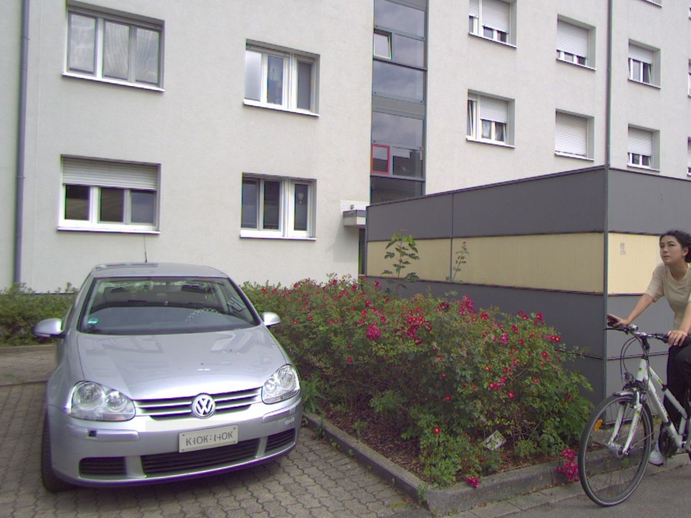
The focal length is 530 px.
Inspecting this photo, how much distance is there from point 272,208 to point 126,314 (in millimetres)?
6960

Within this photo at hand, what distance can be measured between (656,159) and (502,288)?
52.1 ft

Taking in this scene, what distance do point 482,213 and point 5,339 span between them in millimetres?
7292

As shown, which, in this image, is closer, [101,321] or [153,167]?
[101,321]

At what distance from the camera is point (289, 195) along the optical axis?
12423 mm

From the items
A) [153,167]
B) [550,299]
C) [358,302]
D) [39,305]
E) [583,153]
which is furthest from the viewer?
[583,153]

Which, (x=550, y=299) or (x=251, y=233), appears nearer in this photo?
(x=550, y=299)

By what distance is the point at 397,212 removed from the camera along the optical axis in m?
7.75

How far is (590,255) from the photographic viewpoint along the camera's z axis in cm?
472

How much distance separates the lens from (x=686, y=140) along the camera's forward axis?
63.2 feet

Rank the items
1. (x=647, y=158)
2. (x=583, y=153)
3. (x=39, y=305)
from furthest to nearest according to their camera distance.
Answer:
1. (x=647, y=158)
2. (x=583, y=153)
3. (x=39, y=305)

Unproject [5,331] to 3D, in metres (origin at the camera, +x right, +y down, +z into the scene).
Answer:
(-5.18, 1.06, 8.50)

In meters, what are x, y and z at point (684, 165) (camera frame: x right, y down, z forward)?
(12.97, -3.45, 19.69)

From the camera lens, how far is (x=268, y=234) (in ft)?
38.9

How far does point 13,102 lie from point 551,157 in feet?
44.5

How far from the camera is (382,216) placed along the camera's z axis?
813 centimetres

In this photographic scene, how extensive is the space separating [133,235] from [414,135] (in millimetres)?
7343

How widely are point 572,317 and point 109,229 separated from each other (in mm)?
8760

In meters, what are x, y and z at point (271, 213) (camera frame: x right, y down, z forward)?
(-1.67, -1.00, 12.30)

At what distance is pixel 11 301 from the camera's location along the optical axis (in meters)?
8.44

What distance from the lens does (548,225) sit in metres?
5.17

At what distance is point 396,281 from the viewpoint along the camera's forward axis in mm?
6419

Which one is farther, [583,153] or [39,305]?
[583,153]
